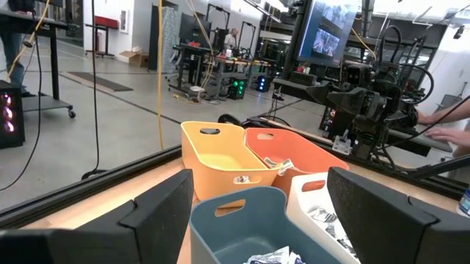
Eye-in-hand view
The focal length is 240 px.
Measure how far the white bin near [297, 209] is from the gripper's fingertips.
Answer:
Roughly 23.7 cm
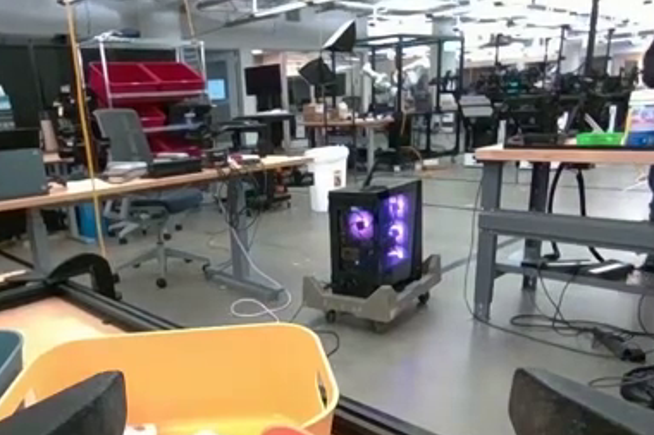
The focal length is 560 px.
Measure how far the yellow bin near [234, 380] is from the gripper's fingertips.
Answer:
Roughly 34.0 cm
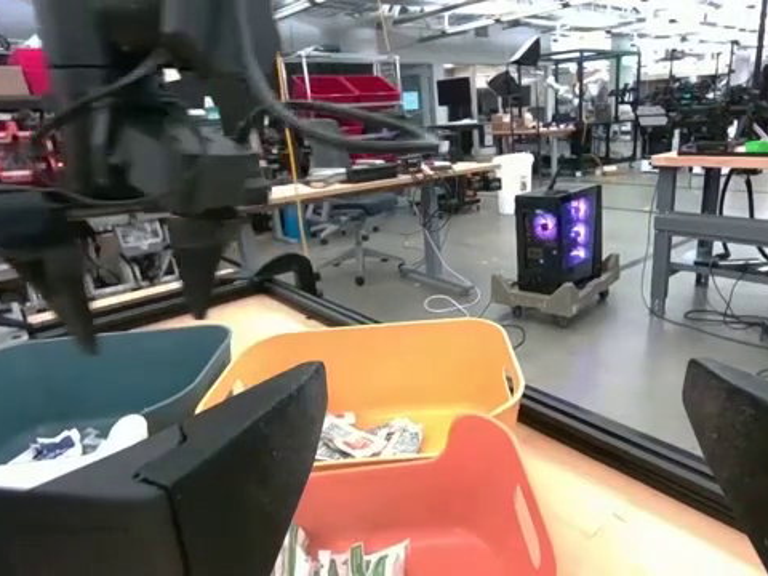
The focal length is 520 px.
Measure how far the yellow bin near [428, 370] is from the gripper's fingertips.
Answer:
Roughly 34.0 cm
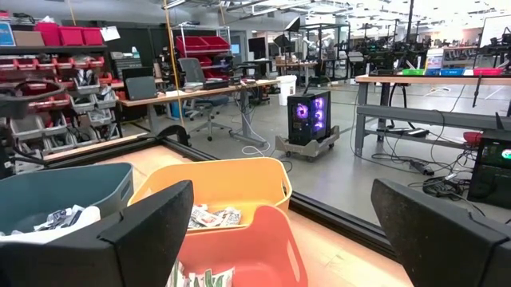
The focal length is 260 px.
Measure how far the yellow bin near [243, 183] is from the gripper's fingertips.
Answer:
Roughly 34.0 cm
